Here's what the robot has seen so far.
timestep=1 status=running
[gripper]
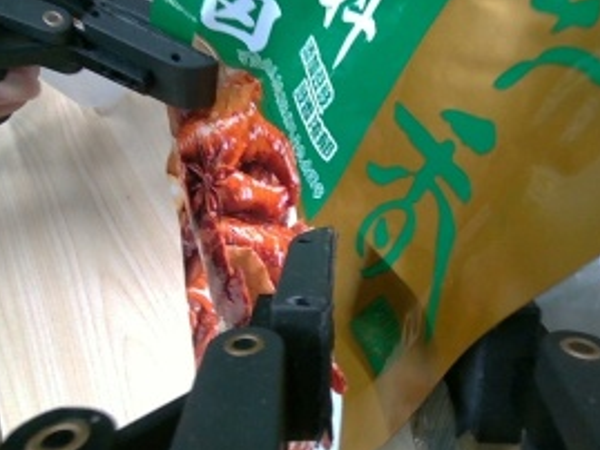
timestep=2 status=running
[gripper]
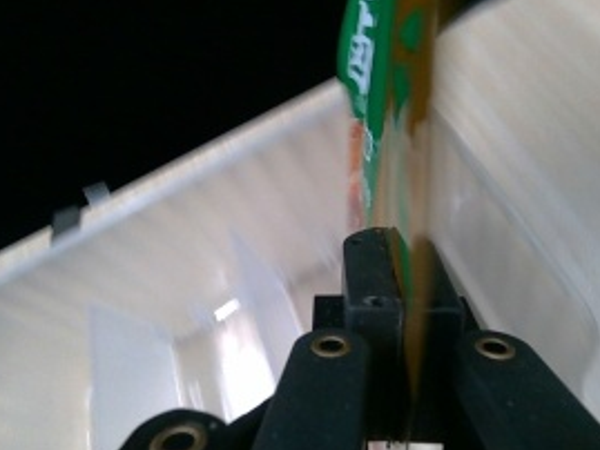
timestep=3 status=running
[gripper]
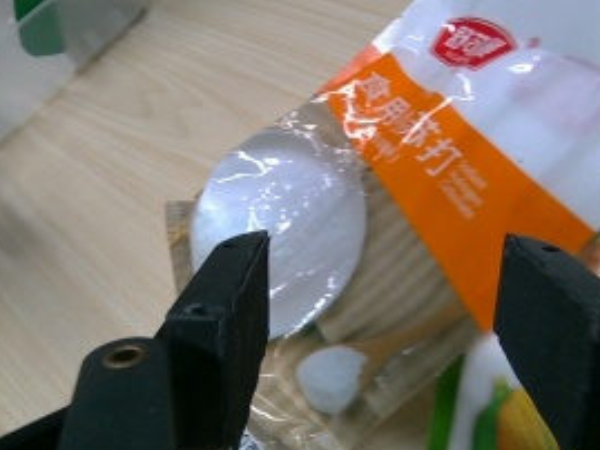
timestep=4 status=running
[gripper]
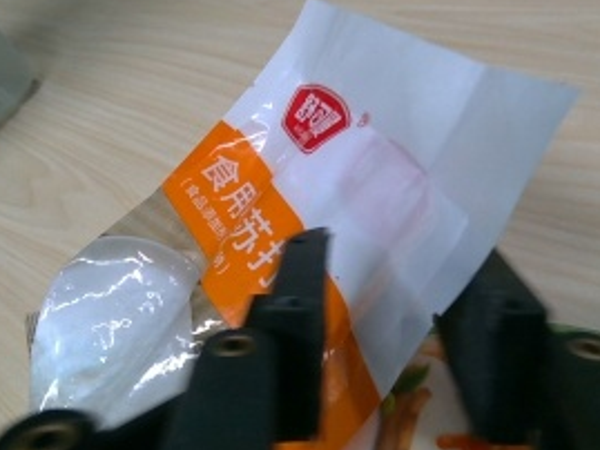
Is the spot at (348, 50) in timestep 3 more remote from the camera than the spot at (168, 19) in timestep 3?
no

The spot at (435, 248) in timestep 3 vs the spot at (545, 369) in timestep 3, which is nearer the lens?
the spot at (545, 369) in timestep 3

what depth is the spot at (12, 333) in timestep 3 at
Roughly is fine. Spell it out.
twenty-five centimetres

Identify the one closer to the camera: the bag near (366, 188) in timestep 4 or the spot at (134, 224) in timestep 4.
the bag near (366, 188) in timestep 4

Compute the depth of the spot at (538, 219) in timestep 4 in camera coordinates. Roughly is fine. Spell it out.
seventeen centimetres

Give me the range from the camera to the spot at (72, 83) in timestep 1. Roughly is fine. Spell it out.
twenty-eight centimetres

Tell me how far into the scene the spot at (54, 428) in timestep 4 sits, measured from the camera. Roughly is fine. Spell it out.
six centimetres

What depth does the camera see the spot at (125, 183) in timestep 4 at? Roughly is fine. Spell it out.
twenty-seven centimetres

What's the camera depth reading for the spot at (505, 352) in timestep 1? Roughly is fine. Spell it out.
seven centimetres

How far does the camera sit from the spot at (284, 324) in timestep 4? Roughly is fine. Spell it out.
seven centimetres

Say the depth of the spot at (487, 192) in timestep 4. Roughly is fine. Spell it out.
nine centimetres

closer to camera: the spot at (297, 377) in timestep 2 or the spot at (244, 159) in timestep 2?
the spot at (297, 377) in timestep 2

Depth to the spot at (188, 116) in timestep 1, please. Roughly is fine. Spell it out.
seventeen centimetres

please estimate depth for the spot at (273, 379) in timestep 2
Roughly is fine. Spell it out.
twenty-four centimetres

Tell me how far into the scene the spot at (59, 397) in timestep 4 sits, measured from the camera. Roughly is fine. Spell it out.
sixteen centimetres

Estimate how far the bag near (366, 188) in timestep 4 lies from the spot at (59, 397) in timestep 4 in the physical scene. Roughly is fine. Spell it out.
twelve centimetres

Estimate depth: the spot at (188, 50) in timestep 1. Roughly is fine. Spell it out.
sixteen centimetres

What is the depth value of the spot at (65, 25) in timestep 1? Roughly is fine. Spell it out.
fifteen centimetres

